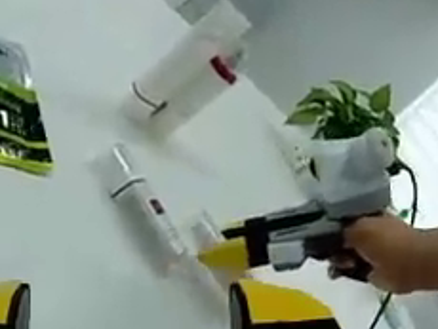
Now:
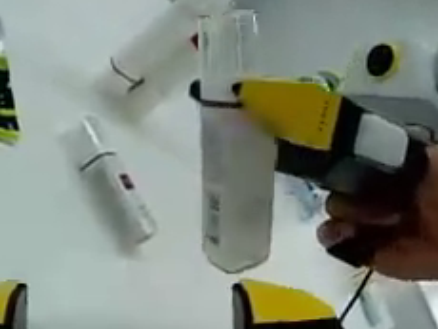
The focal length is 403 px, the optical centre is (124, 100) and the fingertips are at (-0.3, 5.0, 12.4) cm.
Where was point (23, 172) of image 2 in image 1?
[57, 203]
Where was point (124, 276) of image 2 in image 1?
[157, 298]
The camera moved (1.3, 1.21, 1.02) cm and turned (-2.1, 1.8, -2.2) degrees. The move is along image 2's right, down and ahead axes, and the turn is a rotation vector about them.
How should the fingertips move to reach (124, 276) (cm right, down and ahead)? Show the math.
In image 1: (157, 298)
Lens distortion: too large to triangulate
Depth ≈ 30.1 cm
Right of the camera ≈ 0.0 cm
Down from the camera ≈ 14.1 cm
From the fingertips = (right, down, depth) − fingertips = (0.0, 14.1, 30.1) − (-0.3, 5.0, 12.4) = (0.3, 9.1, 17.7) cm
Is that point where the fingertips would close? no
